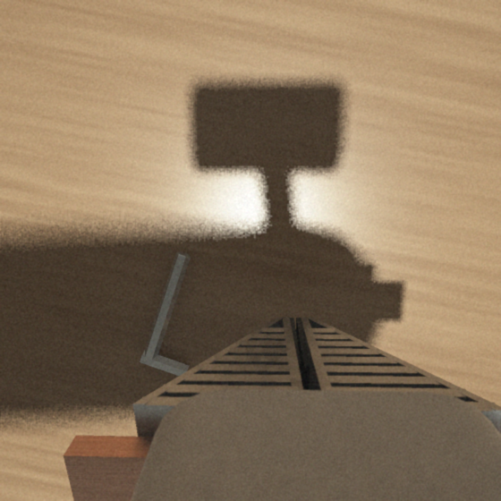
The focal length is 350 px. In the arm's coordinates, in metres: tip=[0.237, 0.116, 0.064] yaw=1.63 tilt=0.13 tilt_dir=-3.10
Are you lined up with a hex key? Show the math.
Hex key: at (164, 319)
Where the gripper would land: (287, 302)
Error right in the image ≈ -0.056 m
Error up in the image ≈ -0.007 m
Image right, in the arm's axes = (cos(yaw), sin(yaw)) = (cos(1.63), sin(1.63)) = (-0.059, 0.998)
Image up, in the arm's axes = (-sin(yaw), cos(yaw)) = (-0.998, -0.059)
Move = error right × image right + error up × image up = -0.056 × (-0.059, 0.998) + (-0.007) × (-0.998, -0.059) = (0.010, -0.055) m
Target = tip + move = (0.237, 0.116) + (0.010, -0.055) = (0.247, 0.061) m
Distance to move = √(0.010² + (-0.055)²) = 0.056 m
Lined up (within 0.02 m)? 0.056 ≥ 0.02, so no
